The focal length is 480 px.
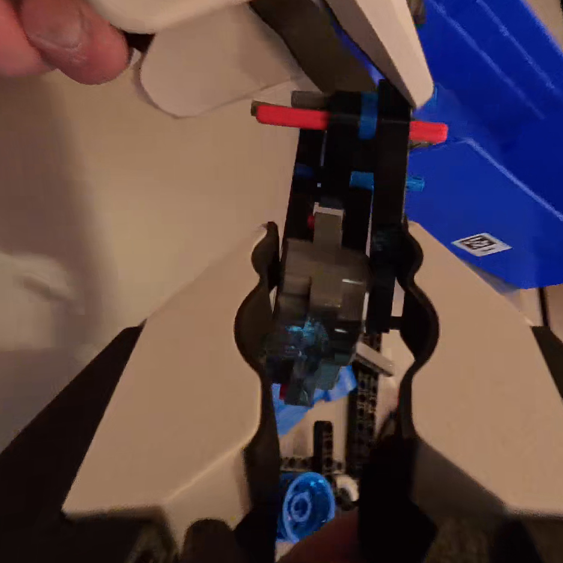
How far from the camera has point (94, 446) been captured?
0.243 ft

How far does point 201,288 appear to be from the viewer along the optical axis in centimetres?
10.5

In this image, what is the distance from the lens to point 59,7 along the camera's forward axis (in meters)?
0.135

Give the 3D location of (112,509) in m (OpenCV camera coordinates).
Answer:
(-0.021, 0.029, 0.066)

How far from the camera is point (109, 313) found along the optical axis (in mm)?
212

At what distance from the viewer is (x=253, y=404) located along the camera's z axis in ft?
0.255

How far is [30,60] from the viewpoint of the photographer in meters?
0.144

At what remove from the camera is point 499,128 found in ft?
1.682

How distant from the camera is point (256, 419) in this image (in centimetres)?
7.5

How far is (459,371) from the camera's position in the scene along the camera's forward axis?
0.080 meters
